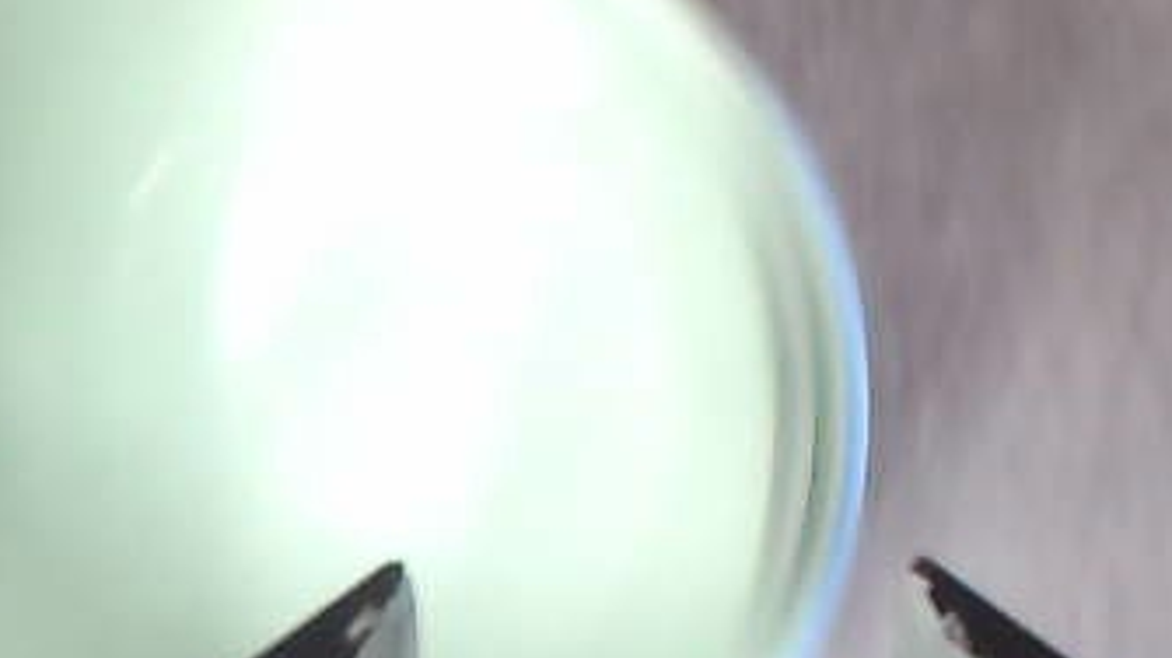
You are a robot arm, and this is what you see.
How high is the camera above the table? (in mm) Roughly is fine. 239
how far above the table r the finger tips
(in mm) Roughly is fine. 109
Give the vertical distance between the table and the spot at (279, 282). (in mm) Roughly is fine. 17
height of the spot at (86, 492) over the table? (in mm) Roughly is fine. 44
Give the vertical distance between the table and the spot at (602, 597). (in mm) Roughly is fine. 20
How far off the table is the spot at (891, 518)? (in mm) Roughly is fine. 0
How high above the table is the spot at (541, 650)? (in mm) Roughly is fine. 23
